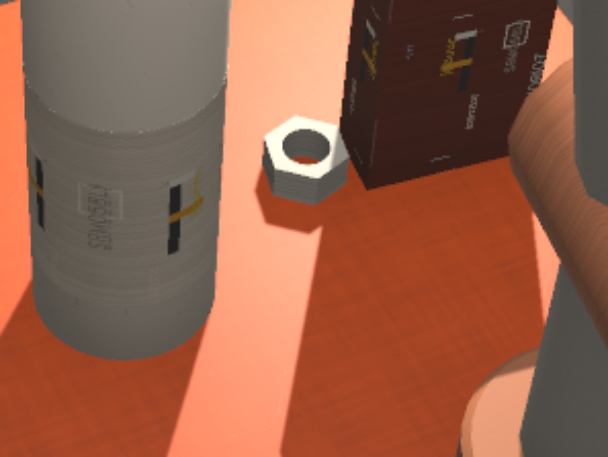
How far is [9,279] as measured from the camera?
3.378 feet

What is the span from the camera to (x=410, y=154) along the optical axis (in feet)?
3.520

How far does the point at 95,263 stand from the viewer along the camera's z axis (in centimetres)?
95.1

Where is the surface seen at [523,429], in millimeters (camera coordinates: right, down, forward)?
(96, 87, 938)

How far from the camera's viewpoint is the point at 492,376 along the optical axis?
38.12 inches

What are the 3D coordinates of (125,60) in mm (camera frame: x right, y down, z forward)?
(-71, -67, 854)

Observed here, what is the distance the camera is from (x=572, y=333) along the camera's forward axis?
0.856m

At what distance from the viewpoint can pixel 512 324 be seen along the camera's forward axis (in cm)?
103.2

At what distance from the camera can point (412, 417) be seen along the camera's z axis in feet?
3.255

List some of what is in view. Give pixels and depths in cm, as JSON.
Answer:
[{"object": "box", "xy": [453, 9], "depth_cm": 100.3}, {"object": "bottle", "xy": [127, 128], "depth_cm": 88.4}, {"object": "nut", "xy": [308, 144], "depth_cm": 108.8}]

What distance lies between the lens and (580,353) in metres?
0.856
